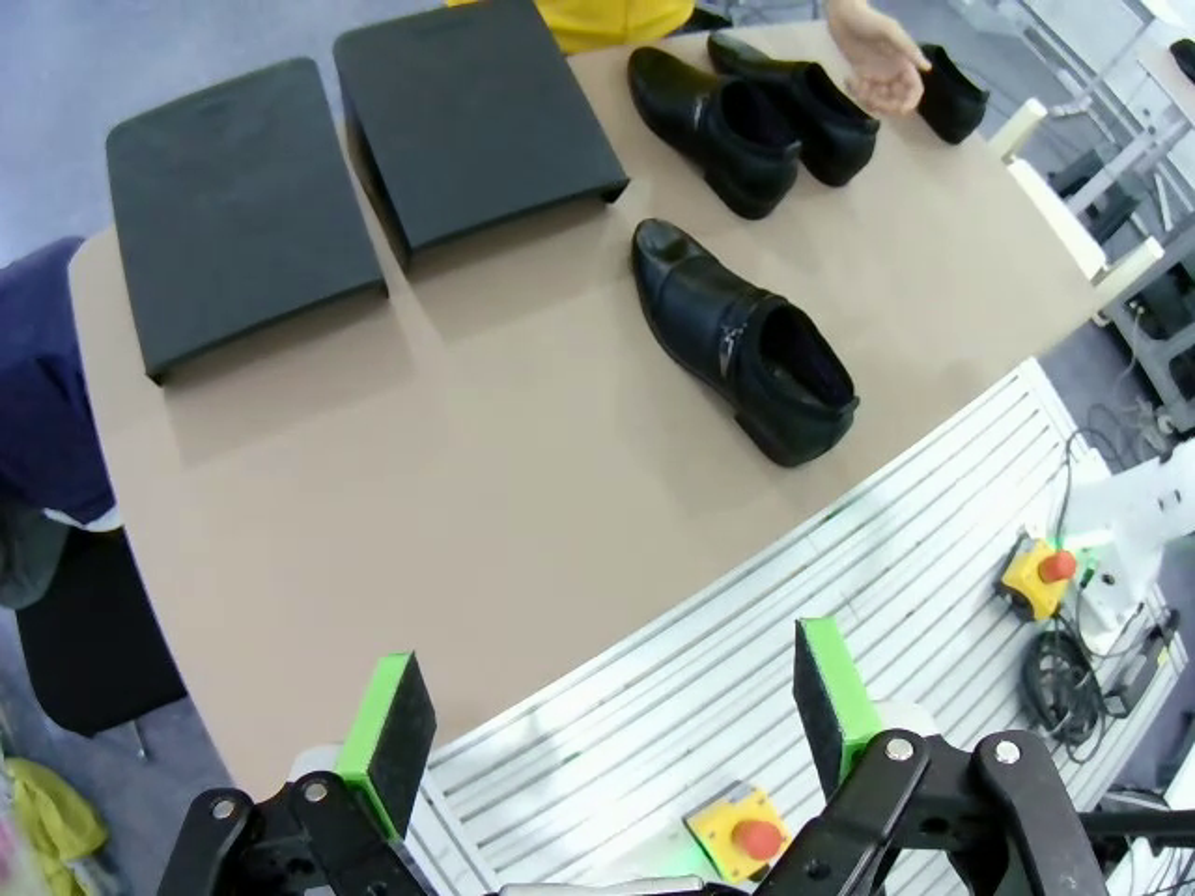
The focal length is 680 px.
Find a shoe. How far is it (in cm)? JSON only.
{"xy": [753, 346], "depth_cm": 54.3}
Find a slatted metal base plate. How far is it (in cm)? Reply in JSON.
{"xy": [557, 792], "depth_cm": 60.1}
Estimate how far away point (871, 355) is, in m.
0.66
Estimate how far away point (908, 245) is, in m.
0.73
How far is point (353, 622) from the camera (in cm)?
48.4
